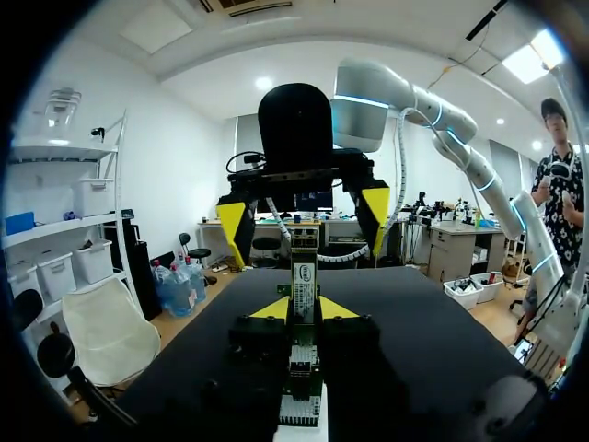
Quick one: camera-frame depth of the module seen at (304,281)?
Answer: Around 4.3 inches.
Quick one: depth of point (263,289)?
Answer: Around 22.6 inches.
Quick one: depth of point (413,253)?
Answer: Around 91.2 inches.
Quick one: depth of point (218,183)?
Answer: Around 124.6 inches.
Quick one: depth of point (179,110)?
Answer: Around 75.3 inches.
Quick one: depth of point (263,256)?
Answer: Around 122.2 inches.
